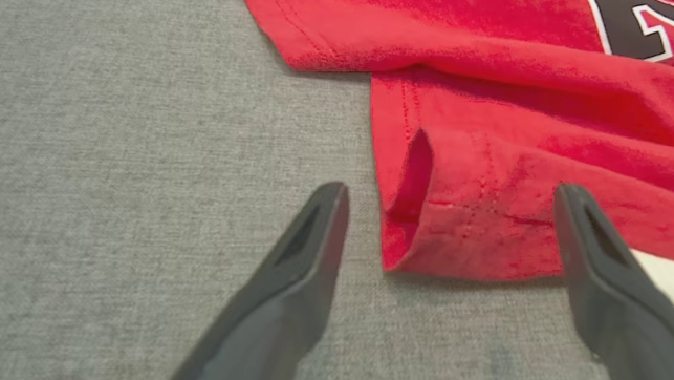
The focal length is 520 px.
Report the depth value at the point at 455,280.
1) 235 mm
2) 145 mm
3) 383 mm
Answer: 2
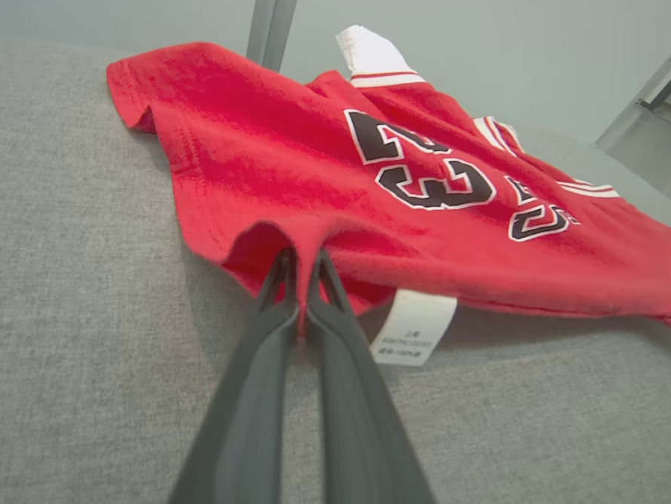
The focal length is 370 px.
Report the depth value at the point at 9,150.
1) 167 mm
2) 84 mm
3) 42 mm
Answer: 1
